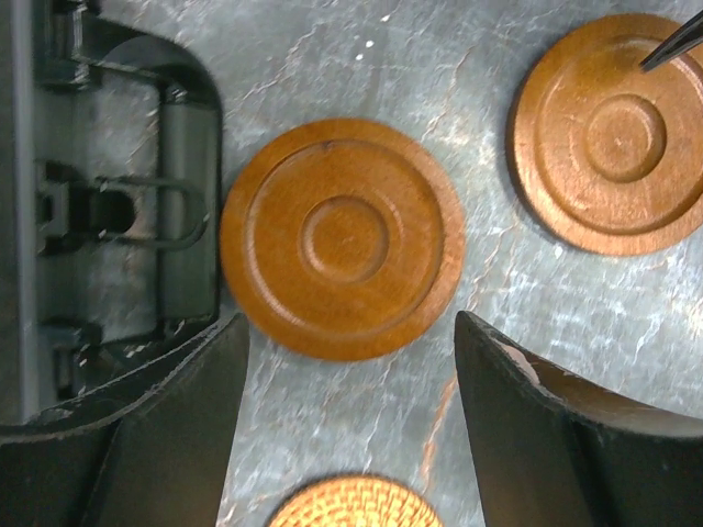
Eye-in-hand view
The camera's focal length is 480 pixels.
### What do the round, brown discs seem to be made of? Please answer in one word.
Wood

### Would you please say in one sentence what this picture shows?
The picture shows a close view from above of round, coaster-like items on a grey, marbled surface, with a dark plastic object to the left and gripper fingers at the lower corners.

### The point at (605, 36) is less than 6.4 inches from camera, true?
nope

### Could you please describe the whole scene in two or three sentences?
Two round, brown discs with a circular recess in the middle lie on a grey, marbled surface, and part of a round, woven-looking tan item shows at the bottom edge. A dark plastic object with an open frame is on the left, and a thin, dark pointed tip reaches over the disc at the upper right. The dark fingers of the gripper come in from the two lower corners.

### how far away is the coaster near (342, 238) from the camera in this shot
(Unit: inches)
8.6 inches

